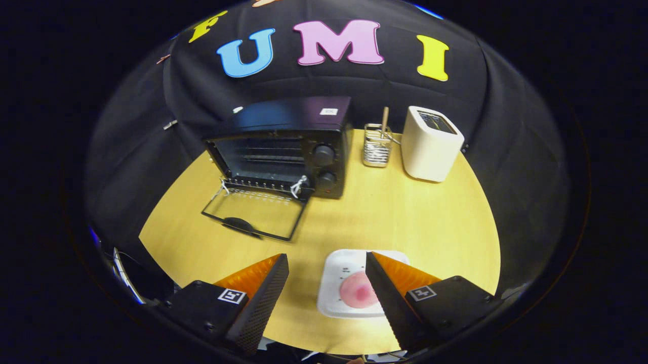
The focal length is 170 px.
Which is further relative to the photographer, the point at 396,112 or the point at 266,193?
the point at 396,112

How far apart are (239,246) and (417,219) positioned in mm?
400

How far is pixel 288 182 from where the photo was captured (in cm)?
36.2

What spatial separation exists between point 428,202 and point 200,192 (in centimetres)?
68.4

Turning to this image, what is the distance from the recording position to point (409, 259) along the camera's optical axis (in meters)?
0.257

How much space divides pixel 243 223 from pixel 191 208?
0.902ft

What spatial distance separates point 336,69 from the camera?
0.515 m

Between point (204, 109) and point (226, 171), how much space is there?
687mm

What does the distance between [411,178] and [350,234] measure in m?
0.236

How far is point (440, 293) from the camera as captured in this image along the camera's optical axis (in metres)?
0.054

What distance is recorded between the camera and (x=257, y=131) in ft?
0.874

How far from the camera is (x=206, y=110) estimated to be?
663mm

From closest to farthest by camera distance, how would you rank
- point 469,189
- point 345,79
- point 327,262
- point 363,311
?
point 363,311 < point 327,262 < point 469,189 < point 345,79

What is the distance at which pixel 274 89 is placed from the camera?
616 millimetres

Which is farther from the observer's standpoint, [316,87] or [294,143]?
[316,87]

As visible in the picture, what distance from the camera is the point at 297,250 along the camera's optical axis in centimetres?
30.6

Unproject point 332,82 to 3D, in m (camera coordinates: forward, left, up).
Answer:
(0.570, -0.020, 0.523)

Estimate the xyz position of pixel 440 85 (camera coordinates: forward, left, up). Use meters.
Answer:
(0.462, -0.506, 0.535)

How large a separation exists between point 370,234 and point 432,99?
733mm

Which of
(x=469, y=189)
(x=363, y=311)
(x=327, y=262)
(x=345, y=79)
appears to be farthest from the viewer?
(x=345, y=79)

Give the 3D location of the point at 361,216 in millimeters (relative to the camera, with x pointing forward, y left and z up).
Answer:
(345, -70, -67)

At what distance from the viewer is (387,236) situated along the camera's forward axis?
0.301 m
